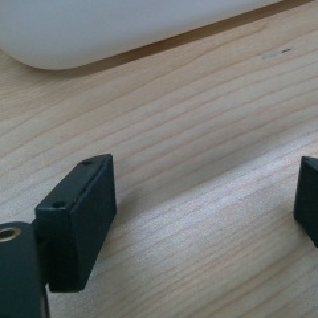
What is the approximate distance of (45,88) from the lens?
5.54 inches

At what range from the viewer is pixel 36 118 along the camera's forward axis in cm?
13.2

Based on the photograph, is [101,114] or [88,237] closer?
[88,237]

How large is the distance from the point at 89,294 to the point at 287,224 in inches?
2.90

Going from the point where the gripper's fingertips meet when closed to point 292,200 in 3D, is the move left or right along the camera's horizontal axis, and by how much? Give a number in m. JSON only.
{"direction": "right", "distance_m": 0.034}

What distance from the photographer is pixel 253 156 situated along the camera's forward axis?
0.385 ft

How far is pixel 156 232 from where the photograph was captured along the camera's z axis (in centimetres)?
10.5

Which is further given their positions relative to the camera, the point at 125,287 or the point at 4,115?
the point at 4,115

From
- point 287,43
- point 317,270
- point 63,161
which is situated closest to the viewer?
point 317,270

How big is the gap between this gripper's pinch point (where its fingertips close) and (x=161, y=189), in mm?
17

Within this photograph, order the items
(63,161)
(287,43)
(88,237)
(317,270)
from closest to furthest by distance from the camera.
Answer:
(88,237)
(317,270)
(63,161)
(287,43)

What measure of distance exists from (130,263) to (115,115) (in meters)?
0.06

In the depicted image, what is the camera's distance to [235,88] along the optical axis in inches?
5.34

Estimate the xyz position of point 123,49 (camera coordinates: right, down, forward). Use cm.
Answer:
(-1.6, -5.2, 13.7)

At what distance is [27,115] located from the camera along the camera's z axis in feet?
0.44

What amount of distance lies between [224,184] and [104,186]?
5.0 cm

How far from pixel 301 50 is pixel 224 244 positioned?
0.364ft

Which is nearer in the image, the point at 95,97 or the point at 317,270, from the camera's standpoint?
the point at 317,270

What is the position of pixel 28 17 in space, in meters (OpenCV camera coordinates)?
(-0.051, -0.055, 0.115)

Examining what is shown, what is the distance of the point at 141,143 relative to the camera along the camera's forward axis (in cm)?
12.3

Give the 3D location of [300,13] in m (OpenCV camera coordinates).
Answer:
(0.082, -0.084, 0.161)

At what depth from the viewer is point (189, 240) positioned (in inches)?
4.05

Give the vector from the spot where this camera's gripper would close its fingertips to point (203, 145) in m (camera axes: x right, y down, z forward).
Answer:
(0.002, -0.013, 0.009)

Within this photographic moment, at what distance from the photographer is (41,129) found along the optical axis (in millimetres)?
129

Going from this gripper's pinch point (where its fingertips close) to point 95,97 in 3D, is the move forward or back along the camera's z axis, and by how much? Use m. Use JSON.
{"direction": "forward", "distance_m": 0.024}

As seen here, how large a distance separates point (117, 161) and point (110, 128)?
1.7cm
